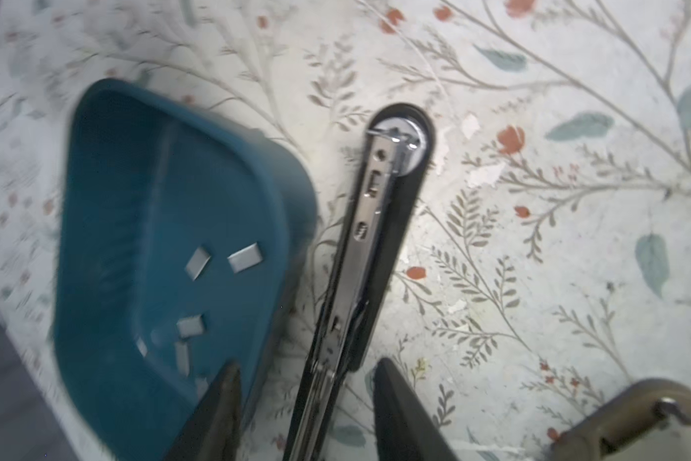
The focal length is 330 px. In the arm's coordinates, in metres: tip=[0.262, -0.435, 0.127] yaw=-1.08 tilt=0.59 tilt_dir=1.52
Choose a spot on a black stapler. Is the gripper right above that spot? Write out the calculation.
Black stapler: at (386, 219)
Where the gripper would land: (395, 256)
Gap right in the picture ~ -0.004 m
Gap up in the picture ~ 0.020 m
Picture right, in the arm's axes = (cos(yaw), sin(yaw)) = (cos(-1.08), sin(-1.08)) = (0.471, -0.882)
Picture up, in the arm's axes = (-sin(yaw), cos(yaw)) = (0.882, 0.471)
Move = gap right * picture right + gap up * picture up = -0.004 * (0.471, -0.882) + 0.020 * (0.882, 0.471) = (0.016, 0.013) m
New position = tip + move = (0.262, -0.435) + (0.016, 0.013) = (0.278, -0.422) m
Distance to move = sqrt(0.016**2 + 0.013**2) = 0.021 m
Lined up (within 0.02 m)? 0.021 >= 0.02, so no
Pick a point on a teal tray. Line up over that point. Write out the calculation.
Teal tray: at (107, 250)
Where the gripper would land: (395, 256)
Gap right in the picture ~ -0.210 m
Gap up in the picture ~ -0.025 m
Picture right, in the arm's axes = (cos(yaw), sin(yaw)) = (cos(-1.08), sin(-1.08)) = (0.471, -0.882)
Picture up, in the arm's axes = (-sin(yaw), cos(yaw)) = (0.882, 0.471)
Move = gap right * picture right + gap up * picture up = -0.210 * (0.471, -0.882) + (-0.025) * (0.882, 0.471) = (-0.121, 0.173) m
New position = tip + move = (0.262, -0.435) + (-0.121, 0.173) = (0.141, -0.262) m
Distance to move = sqrt((-0.121)**2 + 0.173**2) = 0.211 m
Lined up already (within 0.02 m)? 0.211 >= 0.02, so no
